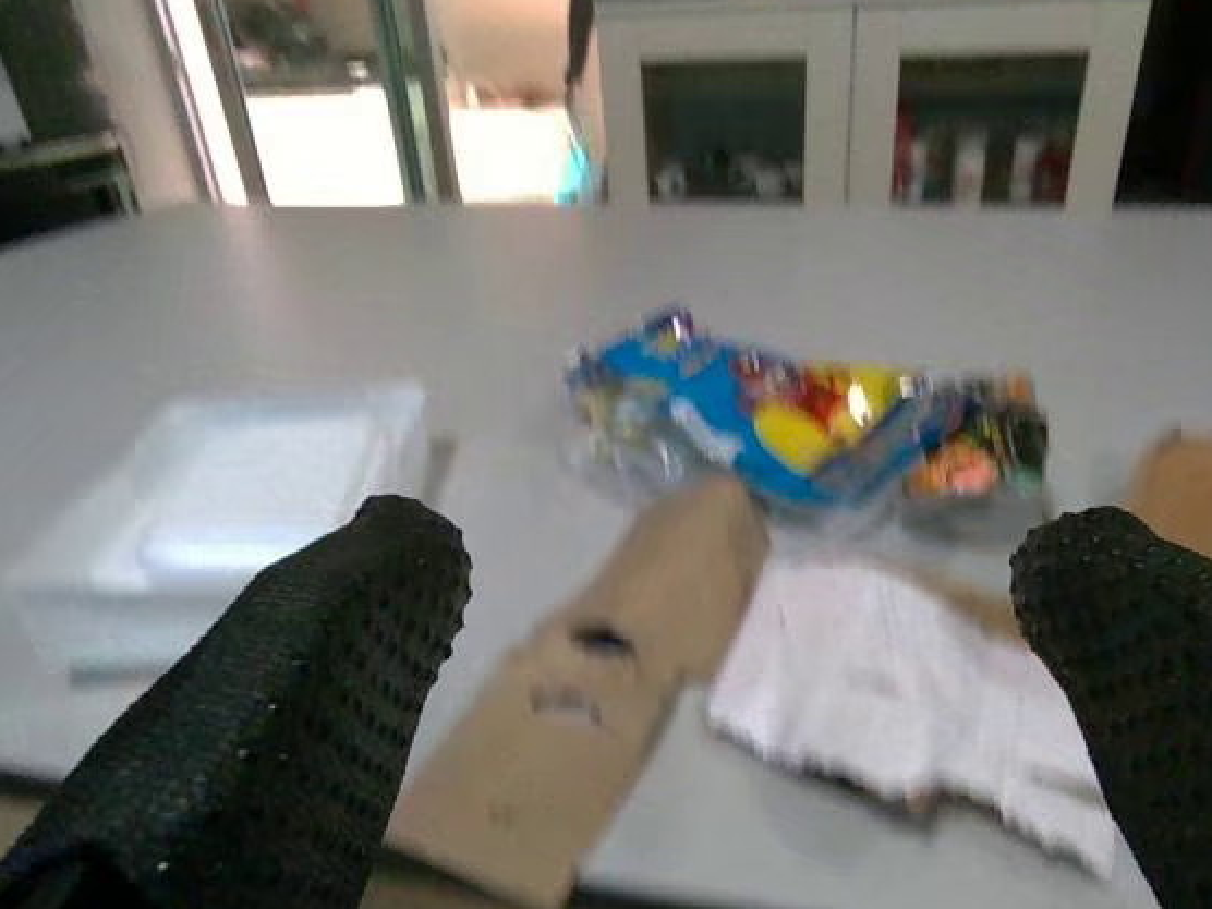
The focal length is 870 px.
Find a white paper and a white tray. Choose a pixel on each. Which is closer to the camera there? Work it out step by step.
White paper: pixel (855, 676), depth ~ 21.5 cm
White tray: pixel (229, 485), depth ~ 28.3 cm
Depths: 21.5 < 28.3
Answer: white paper
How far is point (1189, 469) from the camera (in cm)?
28.7
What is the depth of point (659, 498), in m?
0.308
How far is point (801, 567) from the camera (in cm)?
26.1
